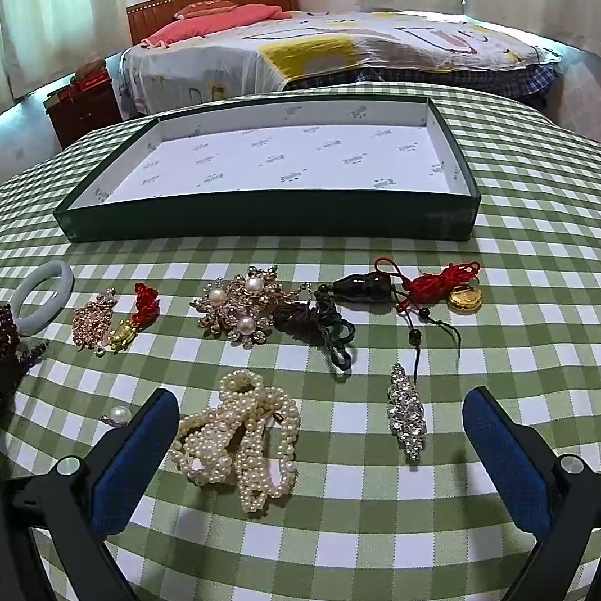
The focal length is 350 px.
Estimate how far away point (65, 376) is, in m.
0.161
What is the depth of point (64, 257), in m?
0.240
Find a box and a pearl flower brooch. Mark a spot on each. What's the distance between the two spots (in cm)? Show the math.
Box: pixel (313, 165), depth ~ 28.9 cm
Pearl flower brooch: pixel (238, 306), depth ~ 17.2 cm
Difference across the image ~ 12.5 cm
Depth difference = 28.9 - 17.2 = 11.7 cm
Distance = sqrt(difference across the image**2 + depth difference**2) = sqrt(12.5**2 + 11.7**2) = 17.1 cm
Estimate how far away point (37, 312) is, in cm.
18.5
